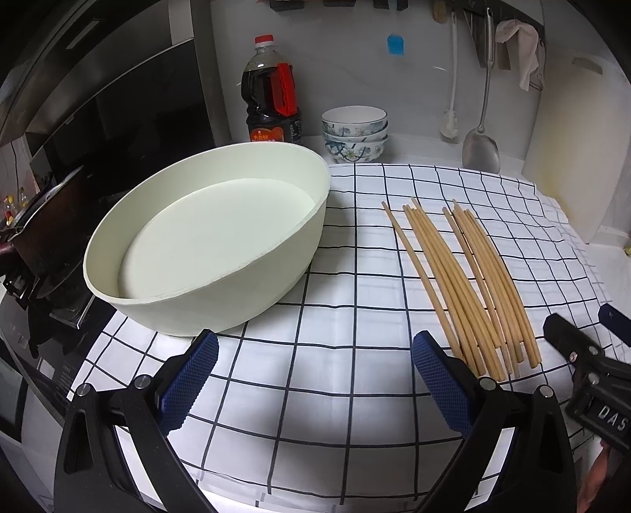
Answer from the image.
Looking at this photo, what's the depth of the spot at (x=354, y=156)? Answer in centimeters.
37.3 cm.

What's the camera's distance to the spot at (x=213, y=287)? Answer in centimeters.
13.5 cm.

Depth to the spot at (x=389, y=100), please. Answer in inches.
15.3 in.

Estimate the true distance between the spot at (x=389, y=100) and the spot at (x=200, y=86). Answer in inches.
14.3 in.

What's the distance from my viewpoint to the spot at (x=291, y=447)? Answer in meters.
0.126 m.

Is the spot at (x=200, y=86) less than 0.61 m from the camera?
Yes.

